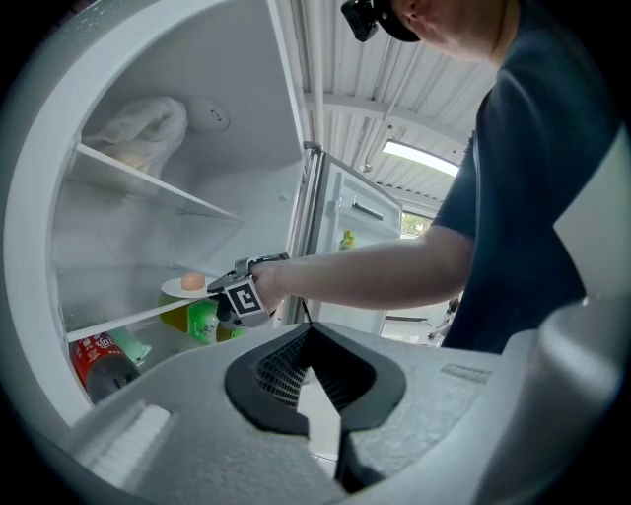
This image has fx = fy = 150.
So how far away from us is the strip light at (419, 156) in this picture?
131.7 centimetres
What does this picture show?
A person in a dark blue short-sleeved top is reaching into an open fridge with a device in their hand, near an egg on a white dish.
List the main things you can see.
Open fridge, bottles, egg on a white dish, plastic bag, person, gripper, ceiling light
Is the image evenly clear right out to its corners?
No, the corners fade to black and the edges look distorted, as with a fisheye lens.
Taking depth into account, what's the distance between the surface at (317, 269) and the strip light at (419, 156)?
197.8 centimetres
